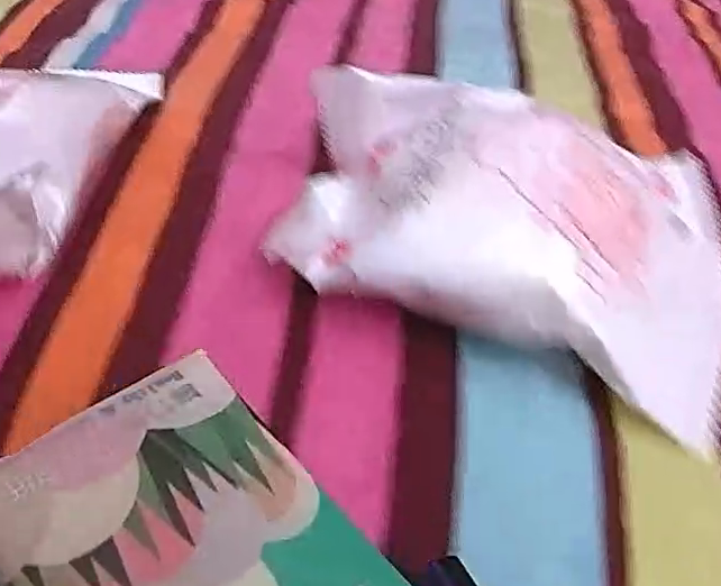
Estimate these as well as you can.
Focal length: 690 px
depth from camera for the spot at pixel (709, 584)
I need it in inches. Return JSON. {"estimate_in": 5.1}
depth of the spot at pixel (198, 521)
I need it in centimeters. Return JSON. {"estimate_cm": 9.1}
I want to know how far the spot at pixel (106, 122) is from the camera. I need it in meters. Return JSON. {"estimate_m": 0.186}
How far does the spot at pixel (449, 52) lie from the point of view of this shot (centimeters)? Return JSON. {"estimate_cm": 28.8}
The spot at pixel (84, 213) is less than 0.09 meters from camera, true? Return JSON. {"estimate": false}
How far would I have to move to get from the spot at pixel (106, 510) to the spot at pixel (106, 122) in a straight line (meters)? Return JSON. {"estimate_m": 0.131}
